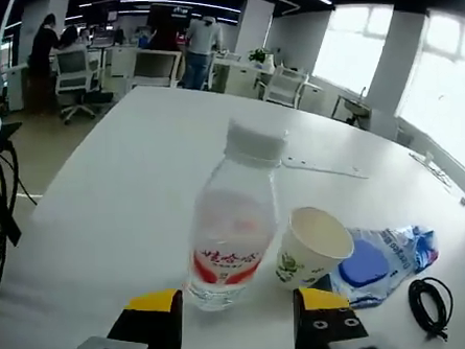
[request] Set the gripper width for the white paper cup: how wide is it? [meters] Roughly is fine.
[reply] Close to 0.09 m.
